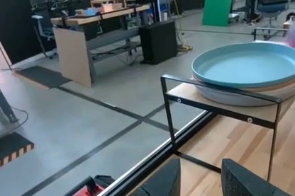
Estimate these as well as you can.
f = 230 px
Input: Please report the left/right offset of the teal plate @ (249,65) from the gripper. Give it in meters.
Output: Right: 0.109 m.
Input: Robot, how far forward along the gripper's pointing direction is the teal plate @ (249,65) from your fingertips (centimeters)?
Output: 33.4 cm.
